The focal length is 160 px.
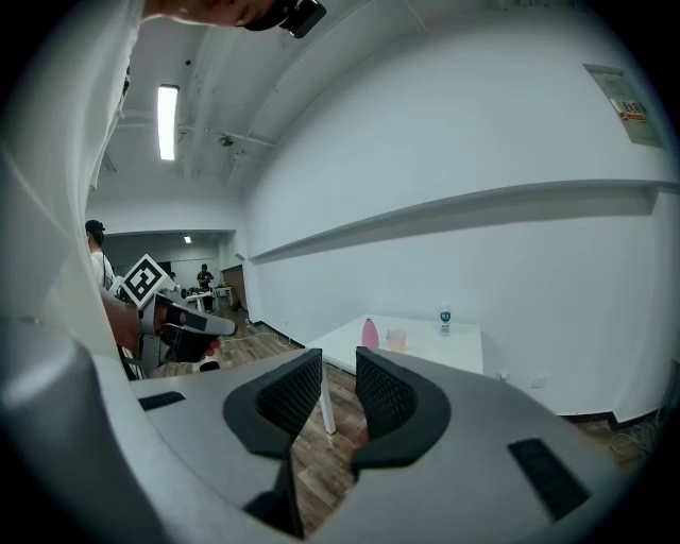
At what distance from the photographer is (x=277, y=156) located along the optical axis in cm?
201.7

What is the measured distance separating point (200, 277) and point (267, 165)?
4105 millimetres

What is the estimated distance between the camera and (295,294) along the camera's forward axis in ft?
7.101

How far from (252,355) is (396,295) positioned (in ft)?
7.208

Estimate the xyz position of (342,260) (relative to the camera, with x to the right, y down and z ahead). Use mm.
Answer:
(61, -91, 1499)

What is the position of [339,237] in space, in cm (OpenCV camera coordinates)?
(3.2, -31.5, 151.1)

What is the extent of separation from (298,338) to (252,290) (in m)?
1.857

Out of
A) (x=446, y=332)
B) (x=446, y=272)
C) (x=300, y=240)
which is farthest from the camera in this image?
(x=300, y=240)

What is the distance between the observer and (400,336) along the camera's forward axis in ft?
2.100

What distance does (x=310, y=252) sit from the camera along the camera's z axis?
1852mm

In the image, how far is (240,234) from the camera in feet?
10.686

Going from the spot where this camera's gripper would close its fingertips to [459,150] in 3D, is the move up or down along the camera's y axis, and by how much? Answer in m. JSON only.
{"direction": "up", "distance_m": 0.693}

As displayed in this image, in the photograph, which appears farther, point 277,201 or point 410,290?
point 277,201

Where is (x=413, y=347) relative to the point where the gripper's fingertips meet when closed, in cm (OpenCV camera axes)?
(37.8, 31.7, 57.8)

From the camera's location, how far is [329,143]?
1.275 meters

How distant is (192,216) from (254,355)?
9.550 ft

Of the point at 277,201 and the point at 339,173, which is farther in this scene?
the point at 277,201

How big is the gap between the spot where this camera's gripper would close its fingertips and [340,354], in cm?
71.4

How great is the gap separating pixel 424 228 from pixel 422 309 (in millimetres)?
536

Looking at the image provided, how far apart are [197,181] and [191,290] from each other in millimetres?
2882

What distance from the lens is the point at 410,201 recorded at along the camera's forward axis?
0.856 m

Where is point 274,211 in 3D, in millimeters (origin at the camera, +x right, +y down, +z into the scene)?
(-869, -830, 2130)

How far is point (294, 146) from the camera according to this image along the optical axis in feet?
5.547

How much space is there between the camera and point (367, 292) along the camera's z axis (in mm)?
1322

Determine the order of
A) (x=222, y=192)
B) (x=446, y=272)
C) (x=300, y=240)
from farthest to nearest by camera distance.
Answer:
(x=222, y=192) > (x=300, y=240) > (x=446, y=272)

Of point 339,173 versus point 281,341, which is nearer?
point 339,173

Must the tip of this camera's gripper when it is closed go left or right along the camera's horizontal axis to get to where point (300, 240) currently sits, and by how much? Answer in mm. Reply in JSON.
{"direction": "left", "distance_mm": 396}
